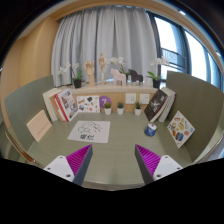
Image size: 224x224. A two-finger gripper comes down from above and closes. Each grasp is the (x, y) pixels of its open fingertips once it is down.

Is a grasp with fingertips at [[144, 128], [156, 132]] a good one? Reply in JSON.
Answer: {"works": true}

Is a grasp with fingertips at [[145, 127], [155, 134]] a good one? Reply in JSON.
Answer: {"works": true}

